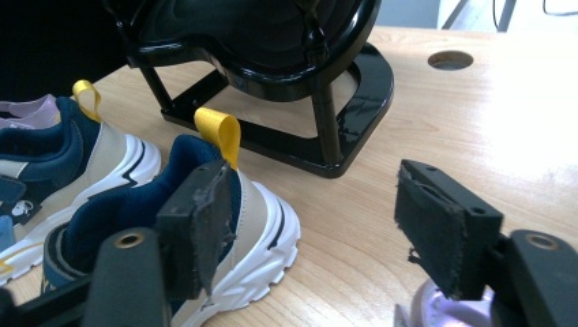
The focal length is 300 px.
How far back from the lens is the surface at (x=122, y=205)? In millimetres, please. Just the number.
175
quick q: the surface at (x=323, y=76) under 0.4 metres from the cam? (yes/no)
yes
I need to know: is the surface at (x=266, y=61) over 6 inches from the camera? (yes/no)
yes
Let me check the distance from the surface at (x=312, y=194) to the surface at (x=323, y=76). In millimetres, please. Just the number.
102
